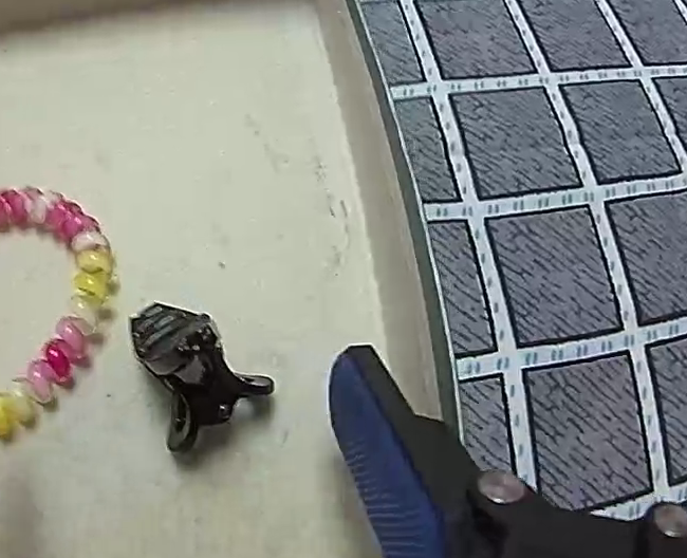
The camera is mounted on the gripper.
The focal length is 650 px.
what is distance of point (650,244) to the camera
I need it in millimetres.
176 millimetres

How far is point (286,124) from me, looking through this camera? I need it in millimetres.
182 millimetres

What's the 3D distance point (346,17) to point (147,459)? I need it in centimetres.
12 centimetres

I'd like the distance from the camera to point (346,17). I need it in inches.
7 inches

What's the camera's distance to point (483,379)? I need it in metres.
0.16 metres

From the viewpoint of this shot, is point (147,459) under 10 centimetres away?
nope

